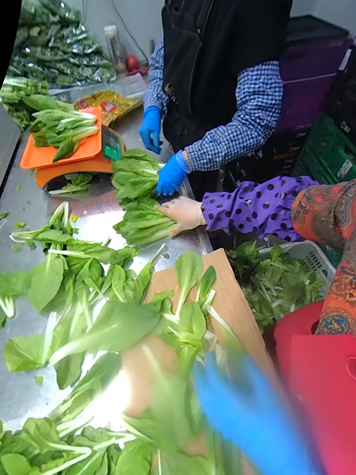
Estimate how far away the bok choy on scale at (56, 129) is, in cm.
63.1
